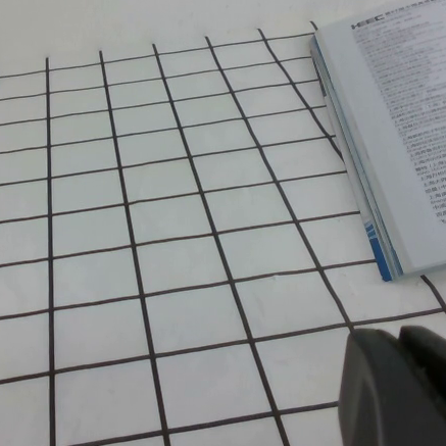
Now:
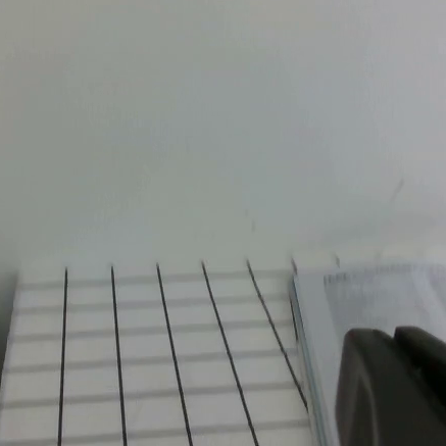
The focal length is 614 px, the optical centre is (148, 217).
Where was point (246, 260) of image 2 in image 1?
[258, 29]
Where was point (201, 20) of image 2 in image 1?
out of view
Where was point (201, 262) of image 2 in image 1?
[205, 37]
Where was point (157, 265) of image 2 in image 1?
[153, 45]
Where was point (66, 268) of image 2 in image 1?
[47, 57]
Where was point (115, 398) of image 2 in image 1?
[113, 170]
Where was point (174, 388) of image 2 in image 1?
[181, 154]
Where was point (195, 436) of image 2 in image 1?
[209, 195]
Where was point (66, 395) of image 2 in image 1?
[56, 173]
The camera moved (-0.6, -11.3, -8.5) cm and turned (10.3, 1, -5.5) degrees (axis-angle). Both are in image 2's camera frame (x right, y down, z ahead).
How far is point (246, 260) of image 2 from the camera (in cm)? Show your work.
Match in image 1: (258, 29)
Lens distortion: small
Without the rotation = (258, 29) rotated by (-10.3, -1, 5.5) degrees = (255, 155)
Disparity in y = 155 - 260 = -105 px
Pixels from centre = 155 - 217 = -62 px
Depth = (focal length · move down - pixels from centre · move ahead) / disparity = (614 · (-11.3) - (-62) · (-8.5)) / (-105) = (-6938.2 - 527) / (-105) = -7465.2 / (-105) = 71.1 cm
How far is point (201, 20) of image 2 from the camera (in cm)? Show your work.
Match in image 1: out of view, so can't triangulate
Depth by eye ≈ 55.2 cm
